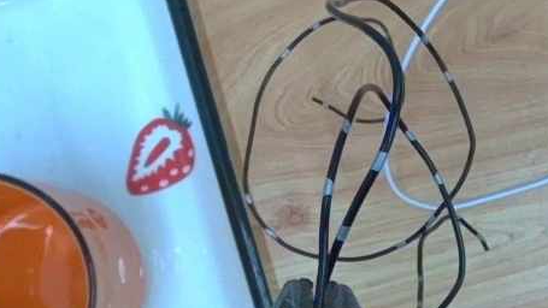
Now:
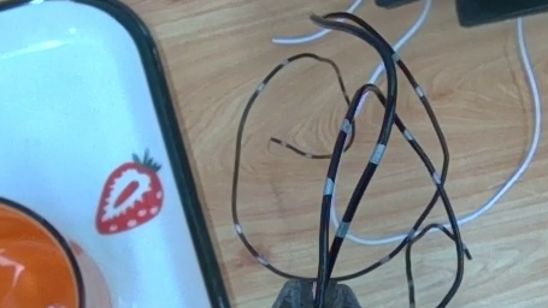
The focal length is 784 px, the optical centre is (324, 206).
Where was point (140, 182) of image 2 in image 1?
[171, 139]
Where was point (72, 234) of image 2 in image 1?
[102, 196]
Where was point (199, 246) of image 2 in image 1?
[231, 209]
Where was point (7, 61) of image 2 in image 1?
[31, 11]
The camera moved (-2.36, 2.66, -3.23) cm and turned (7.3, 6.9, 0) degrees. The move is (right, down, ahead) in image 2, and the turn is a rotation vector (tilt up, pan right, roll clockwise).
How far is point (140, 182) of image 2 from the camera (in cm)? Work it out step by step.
In image 1: (171, 139)
Lens distortion: small
With the camera's turn undone = (171, 139) rotated by (-7.3, -6.9, 0) degrees = (71, 239)
Shift in x = 71 - 140 = -69 px
Pixels from centre = 71 - 324 = -253 px
Depth = (focal length × move right - pixels from centre × move ahead) / shift = (784 × (-2.36) - (-253) × (-3.23)) / (-69) = (-1850.24 - 817.19) / (-69) = -2667.43 / (-69) = 38.7 cm
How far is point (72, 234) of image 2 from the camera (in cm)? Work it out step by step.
In image 1: (102, 196)
Lens distortion: small
With the camera's turn undone = (102, 196) rotated by (-7.3, -6.9, 0) degrees = (-6, 298)
Shift in x = -6 - 72 = -78 px
Pixels from centre = -6 - 324 = -330 px
Depth = (focal length × move right - pixels from centre × move ahead) / shift = (784 × (-2.36) - (-330) × (-3.23)) / (-78) = (-1850.24 - 1065.9) / (-78) = -2916.14 / (-78) = 37.4 cm
